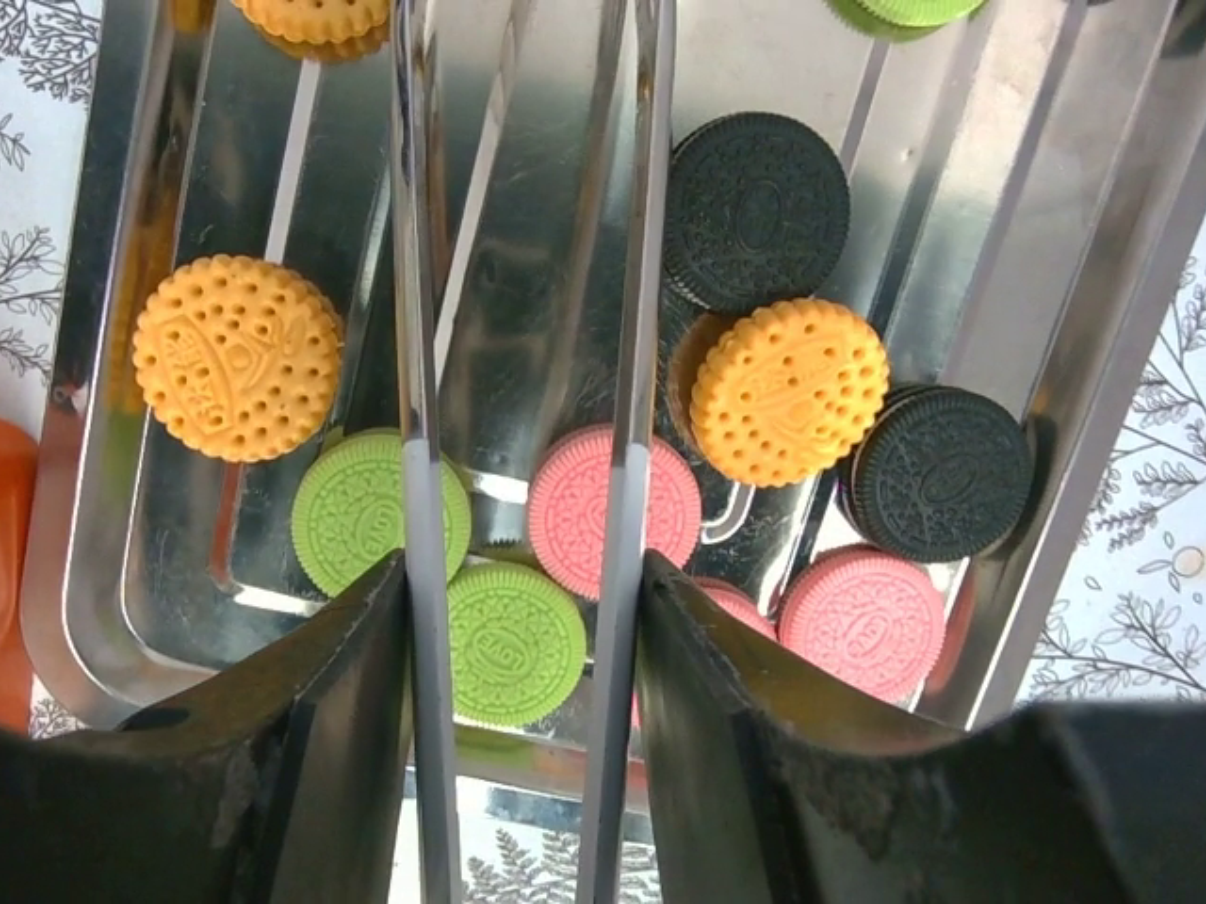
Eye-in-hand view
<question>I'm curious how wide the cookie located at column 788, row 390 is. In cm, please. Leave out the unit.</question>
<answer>5.3</answer>
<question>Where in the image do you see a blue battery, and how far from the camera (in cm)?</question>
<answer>Blue battery not found.</answer>
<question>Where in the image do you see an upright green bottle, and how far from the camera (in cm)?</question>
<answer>Not found.</answer>
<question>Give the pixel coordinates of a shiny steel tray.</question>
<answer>column 110, row 226</answer>
